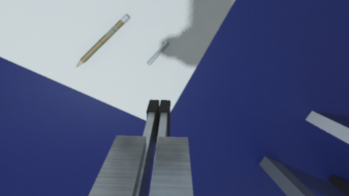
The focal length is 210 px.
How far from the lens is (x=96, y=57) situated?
35.0 cm

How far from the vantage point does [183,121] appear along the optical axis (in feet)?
3.886

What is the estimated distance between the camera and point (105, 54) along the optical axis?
35.1 cm

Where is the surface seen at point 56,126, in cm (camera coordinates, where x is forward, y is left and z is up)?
(106.9, 62.7, -15.2)

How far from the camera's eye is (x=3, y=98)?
0.980m

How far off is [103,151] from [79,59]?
3.041 ft

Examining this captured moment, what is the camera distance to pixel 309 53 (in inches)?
46.42

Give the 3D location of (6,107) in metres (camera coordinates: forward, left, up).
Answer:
(0.996, 0.837, -0.048)

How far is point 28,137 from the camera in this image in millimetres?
1063

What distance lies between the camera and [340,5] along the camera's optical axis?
111.9cm

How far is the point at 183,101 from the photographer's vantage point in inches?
45.11

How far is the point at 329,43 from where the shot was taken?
118.1 cm

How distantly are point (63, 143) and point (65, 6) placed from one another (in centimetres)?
98.4

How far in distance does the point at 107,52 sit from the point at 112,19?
55mm

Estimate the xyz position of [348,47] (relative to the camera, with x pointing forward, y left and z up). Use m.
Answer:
(1.209, -1.004, 0.297)

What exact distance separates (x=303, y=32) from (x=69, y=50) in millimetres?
1217
